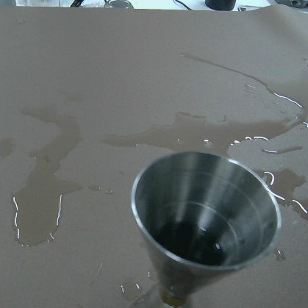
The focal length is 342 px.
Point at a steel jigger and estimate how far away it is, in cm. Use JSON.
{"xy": [205, 218], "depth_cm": 13.7}
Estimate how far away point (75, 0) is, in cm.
69.6
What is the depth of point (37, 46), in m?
0.403
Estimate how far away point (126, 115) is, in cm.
32.6
